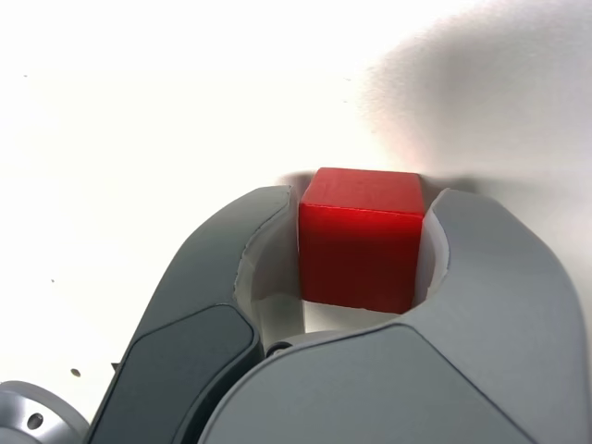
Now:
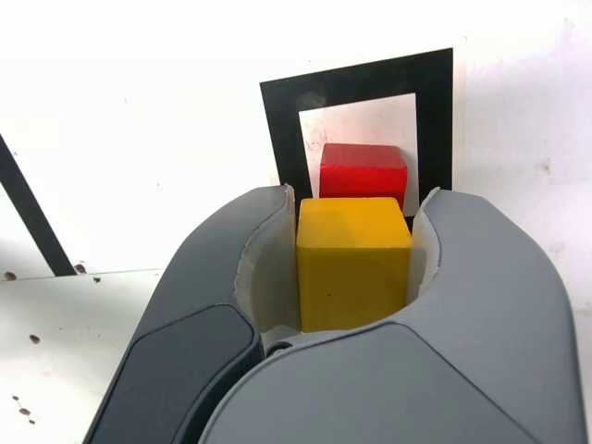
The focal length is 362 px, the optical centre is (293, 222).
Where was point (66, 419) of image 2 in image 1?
out of view
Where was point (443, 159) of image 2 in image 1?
out of view
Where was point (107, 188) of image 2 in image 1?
out of view
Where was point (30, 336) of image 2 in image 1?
out of view
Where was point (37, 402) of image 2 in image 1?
out of view
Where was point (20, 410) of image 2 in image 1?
out of view
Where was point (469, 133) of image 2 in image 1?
out of view
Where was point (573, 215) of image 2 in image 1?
out of view
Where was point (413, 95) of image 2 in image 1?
out of view
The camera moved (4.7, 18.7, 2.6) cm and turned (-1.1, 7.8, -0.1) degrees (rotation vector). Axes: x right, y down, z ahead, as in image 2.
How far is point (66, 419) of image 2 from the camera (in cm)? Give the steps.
In image 1: out of view, so can't triangulate
Depth ≈ 36.5 cm
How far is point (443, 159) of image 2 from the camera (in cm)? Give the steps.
In image 1: out of view, so can't triangulate
Depth ≈ 19.8 cm
